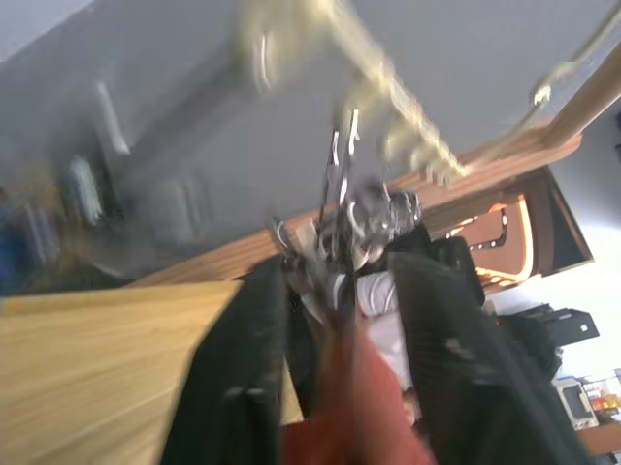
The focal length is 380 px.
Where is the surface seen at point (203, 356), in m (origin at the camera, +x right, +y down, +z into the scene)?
(-0.020, 0.024, 0.070)

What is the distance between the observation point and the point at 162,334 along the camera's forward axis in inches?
13.92

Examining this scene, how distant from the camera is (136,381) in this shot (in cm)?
31.0

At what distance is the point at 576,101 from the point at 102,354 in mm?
485

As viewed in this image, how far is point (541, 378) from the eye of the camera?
0.067 m

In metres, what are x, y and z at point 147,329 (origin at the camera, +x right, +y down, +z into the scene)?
(-0.146, 0.090, 0.338)

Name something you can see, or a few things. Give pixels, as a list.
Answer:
- clip (341, 208)

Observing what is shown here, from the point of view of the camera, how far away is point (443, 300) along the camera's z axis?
78 millimetres

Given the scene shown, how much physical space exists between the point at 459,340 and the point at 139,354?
318 mm

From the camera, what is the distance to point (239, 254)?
0.518m

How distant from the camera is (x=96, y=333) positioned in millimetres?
289

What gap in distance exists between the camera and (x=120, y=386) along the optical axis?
0.294 m

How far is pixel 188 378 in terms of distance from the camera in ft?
0.224
